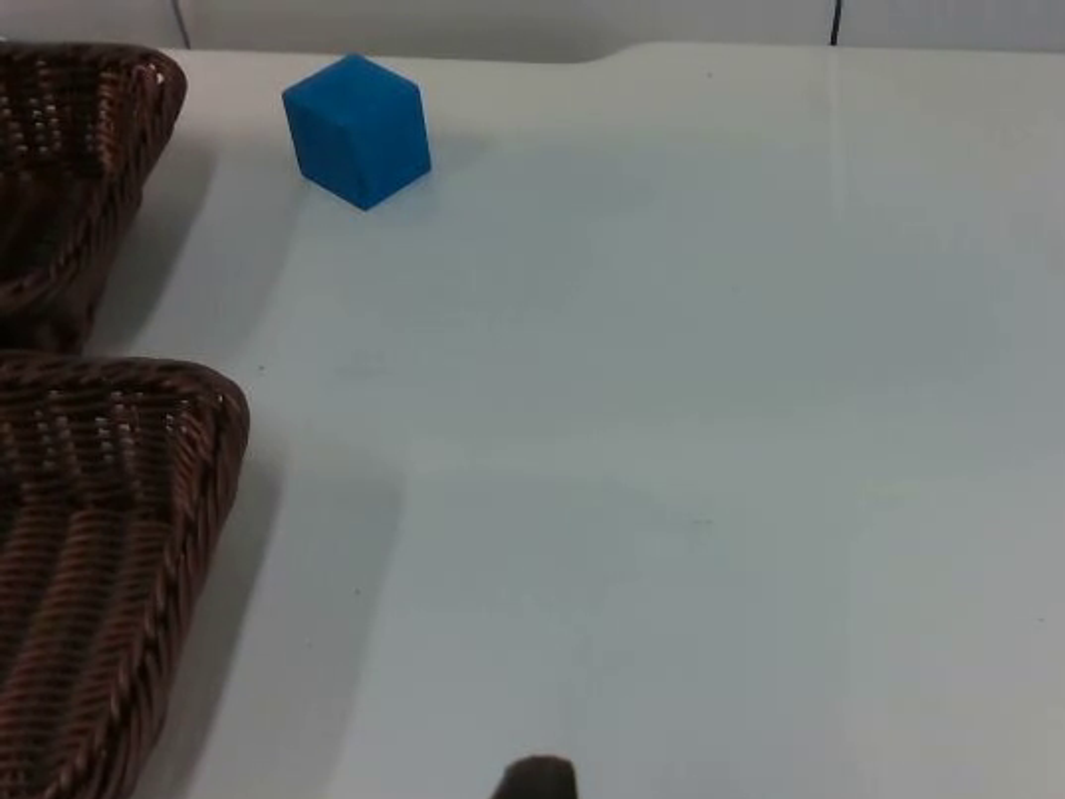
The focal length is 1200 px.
> How wide should I open the fingers to get around the blue cube seen at (355, 129)?
Approx. 7.4 centimetres.
> Need depth of the blue cube seen at (355, 129) from the camera.
Approx. 59.2 centimetres.
